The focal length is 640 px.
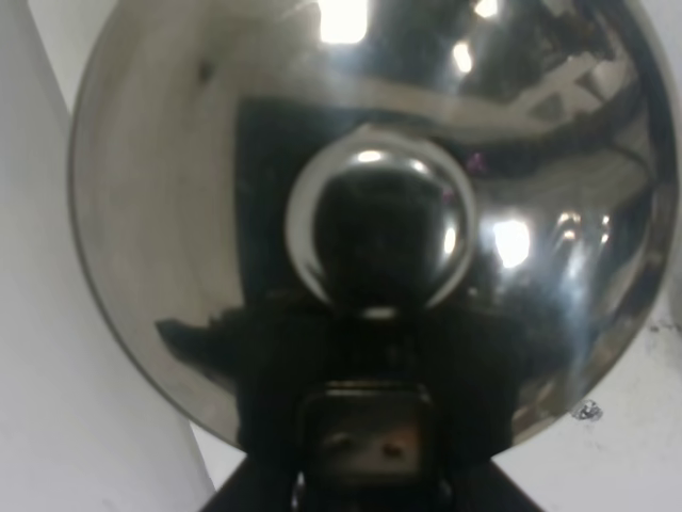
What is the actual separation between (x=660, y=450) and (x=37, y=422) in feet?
0.944

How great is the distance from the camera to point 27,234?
31.8cm

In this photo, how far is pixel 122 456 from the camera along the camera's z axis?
37.5 centimetres

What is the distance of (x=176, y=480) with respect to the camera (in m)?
0.388

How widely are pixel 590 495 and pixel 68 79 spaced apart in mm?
262

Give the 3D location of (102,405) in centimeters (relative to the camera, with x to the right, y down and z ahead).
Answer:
(-13.6, 8.1, 36.4)

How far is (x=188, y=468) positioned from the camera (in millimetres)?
384

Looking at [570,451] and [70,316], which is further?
[70,316]

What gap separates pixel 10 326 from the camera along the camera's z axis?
317 millimetres

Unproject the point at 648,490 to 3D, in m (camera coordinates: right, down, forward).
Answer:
(0.111, 0.084, 0.240)

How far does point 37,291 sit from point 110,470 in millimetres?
114

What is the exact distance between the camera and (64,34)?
9.80 inches

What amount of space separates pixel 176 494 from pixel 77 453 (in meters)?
0.067

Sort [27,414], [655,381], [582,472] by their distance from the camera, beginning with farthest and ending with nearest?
[27,414]
[582,472]
[655,381]

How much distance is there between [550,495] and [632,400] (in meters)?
0.066

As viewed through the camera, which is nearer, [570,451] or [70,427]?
[570,451]

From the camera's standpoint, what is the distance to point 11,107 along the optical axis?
28.8 centimetres

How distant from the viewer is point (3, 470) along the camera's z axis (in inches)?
12.58

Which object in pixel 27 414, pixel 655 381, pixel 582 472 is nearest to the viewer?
pixel 655 381

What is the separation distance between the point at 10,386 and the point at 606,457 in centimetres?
27.2

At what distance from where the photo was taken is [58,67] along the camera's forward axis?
0.259 metres

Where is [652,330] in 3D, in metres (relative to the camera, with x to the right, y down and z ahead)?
(0.095, 0.022, 0.203)
